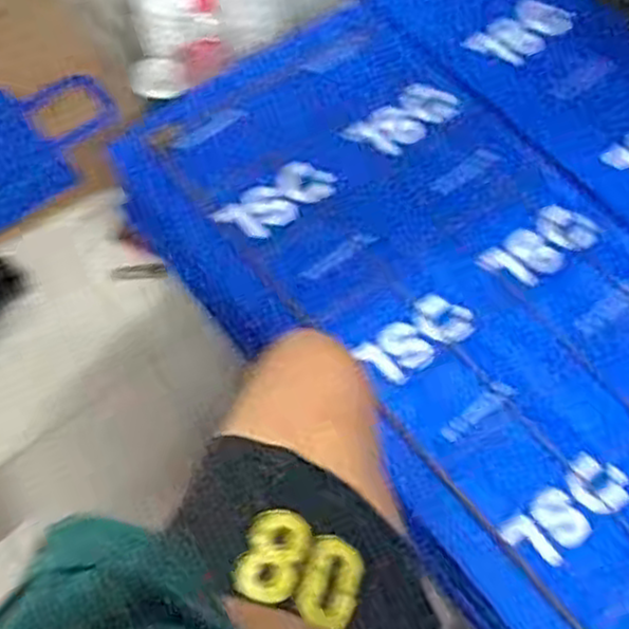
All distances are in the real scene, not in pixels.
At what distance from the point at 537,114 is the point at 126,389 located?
2.233 feet

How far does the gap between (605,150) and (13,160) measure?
36.38 inches

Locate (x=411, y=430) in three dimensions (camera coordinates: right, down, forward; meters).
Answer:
(0.104, 0.124, 0.877)

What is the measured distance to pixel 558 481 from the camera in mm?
880

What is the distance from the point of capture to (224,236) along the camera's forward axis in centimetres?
96.9

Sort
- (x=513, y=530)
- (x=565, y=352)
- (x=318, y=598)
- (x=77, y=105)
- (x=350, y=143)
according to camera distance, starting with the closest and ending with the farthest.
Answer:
(x=318, y=598)
(x=513, y=530)
(x=565, y=352)
(x=350, y=143)
(x=77, y=105)

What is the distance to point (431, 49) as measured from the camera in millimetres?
1091

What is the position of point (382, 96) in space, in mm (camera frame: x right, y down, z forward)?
(90, -290, 1067)

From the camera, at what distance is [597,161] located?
1055mm

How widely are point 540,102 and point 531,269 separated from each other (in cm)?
25.2

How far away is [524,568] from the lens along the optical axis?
0.826 metres

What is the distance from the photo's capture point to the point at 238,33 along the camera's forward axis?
4.693ft

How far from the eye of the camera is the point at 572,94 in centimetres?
107.6

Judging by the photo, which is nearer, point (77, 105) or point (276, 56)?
point (276, 56)

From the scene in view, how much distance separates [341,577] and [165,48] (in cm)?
95.7

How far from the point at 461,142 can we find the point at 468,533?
498 mm

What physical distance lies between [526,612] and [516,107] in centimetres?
62.3

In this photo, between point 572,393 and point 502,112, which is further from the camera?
point 502,112

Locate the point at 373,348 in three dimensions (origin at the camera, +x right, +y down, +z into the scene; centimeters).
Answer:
(6.7, 3.8, 92.0)

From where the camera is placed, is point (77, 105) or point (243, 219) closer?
point (243, 219)

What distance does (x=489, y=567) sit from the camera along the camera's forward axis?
0.840 metres

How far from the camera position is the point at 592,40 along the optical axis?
1.093 meters

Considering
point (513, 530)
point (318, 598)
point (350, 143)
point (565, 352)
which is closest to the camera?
point (318, 598)
